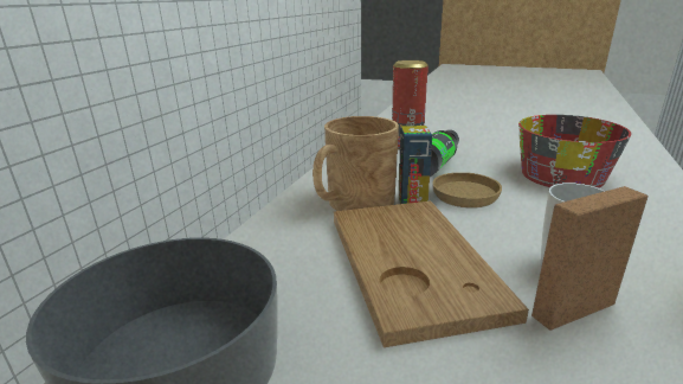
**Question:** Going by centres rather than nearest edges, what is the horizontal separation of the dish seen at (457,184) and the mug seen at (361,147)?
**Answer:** 13 cm

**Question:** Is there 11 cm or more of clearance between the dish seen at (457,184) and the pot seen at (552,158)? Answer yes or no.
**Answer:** no

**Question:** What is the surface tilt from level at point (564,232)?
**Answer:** 90°

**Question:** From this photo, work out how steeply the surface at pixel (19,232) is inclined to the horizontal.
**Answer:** 90°

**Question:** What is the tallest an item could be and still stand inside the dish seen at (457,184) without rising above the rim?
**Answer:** 1 cm

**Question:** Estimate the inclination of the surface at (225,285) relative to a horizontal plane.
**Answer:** 84°

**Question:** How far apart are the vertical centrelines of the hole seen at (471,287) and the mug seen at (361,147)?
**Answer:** 22 cm

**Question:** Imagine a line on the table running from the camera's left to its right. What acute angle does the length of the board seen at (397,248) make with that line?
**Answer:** 79°

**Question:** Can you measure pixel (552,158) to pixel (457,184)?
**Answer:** 12 cm

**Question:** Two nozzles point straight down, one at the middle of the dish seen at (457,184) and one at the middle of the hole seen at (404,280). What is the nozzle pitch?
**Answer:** 23 cm

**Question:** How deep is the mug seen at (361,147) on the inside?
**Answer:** 9 cm

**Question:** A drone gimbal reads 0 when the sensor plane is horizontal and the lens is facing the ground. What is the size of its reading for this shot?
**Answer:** 66°

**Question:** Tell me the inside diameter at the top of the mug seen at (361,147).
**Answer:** 8 cm

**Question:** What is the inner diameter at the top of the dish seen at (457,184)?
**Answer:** 8 cm

